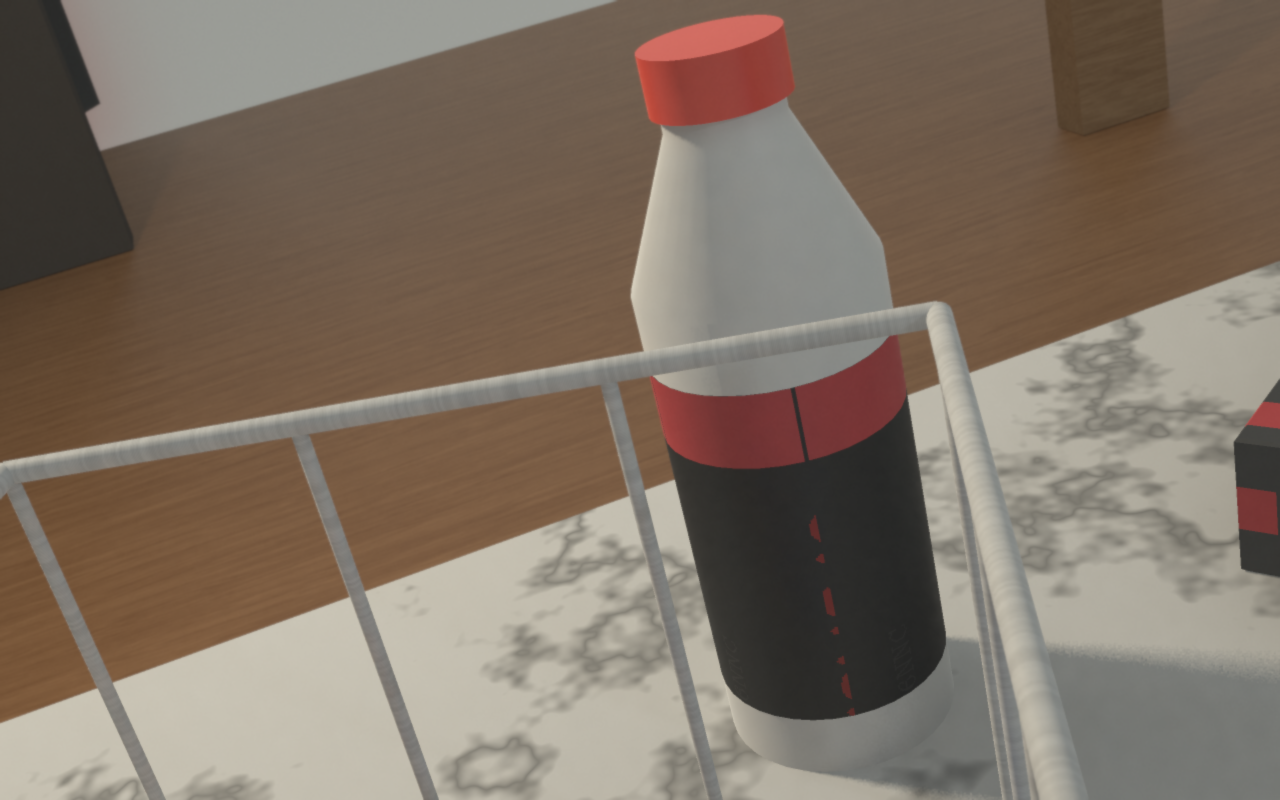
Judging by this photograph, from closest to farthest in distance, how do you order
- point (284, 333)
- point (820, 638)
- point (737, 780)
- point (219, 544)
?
point (820, 638) < point (737, 780) < point (219, 544) < point (284, 333)

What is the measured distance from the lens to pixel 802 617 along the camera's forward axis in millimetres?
323

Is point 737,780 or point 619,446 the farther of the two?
point 737,780

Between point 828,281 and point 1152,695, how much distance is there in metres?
0.129

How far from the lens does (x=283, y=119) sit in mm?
4333

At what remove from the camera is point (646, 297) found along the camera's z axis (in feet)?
1.009

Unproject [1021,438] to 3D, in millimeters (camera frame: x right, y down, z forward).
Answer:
(117, 12, 457)

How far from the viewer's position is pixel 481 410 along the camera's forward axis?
7.152 feet

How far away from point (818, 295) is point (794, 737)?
108mm

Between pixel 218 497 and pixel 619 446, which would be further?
pixel 218 497

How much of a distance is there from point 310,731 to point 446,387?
16.9cm

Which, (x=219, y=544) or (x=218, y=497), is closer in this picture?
(x=219, y=544)

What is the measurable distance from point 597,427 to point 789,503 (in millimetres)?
1735

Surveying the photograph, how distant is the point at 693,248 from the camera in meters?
0.296

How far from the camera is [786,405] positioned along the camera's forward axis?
30.1cm

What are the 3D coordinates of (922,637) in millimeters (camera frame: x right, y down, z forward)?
(64, 53, 336)

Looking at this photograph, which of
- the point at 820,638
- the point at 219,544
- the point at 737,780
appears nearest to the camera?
the point at 820,638

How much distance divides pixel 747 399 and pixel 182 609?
5.477 ft

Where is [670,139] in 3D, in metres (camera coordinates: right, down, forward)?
(0.006, -0.052, 0.299)

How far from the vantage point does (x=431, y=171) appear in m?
3.446

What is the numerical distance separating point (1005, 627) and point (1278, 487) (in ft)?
0.707

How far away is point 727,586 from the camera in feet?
1.081

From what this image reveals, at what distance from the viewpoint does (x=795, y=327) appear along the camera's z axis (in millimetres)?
259
